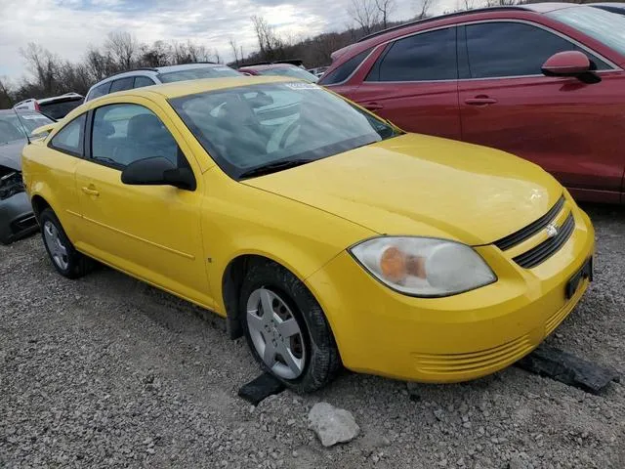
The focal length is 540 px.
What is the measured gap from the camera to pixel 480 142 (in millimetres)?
4492

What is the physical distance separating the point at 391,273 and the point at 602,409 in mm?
1069

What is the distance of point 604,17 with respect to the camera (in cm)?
444

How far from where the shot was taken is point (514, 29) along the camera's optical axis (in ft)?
14.2

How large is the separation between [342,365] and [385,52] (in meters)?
3.55

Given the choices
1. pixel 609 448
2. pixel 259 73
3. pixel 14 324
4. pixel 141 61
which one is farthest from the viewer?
pixel 141 61

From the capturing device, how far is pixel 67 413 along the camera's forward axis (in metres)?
2.78

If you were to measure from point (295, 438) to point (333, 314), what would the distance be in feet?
1.98

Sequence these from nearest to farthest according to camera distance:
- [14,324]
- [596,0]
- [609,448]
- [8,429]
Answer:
1. [609,448]
2. [8,429]
3. [14,324]
4. [596,0]

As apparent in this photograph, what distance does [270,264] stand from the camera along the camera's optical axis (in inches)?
99.3

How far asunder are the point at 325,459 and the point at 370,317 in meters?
0.63

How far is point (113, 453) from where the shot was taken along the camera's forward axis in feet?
8.05

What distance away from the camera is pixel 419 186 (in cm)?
254

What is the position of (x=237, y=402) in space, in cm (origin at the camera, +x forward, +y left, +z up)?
(269, 37, -83)

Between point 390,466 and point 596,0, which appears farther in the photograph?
point 596,0

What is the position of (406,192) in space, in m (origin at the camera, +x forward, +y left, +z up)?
(2.47, -0.43, 0.19)

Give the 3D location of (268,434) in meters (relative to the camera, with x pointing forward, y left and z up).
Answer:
(2.44, 0.20, -0.89)

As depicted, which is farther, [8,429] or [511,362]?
[8,429]

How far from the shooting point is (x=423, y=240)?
2.17 m

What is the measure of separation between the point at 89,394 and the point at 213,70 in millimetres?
7001

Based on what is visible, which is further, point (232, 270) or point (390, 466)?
point (232, 270)

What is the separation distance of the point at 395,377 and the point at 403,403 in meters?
0.30

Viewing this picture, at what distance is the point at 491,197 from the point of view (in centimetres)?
247
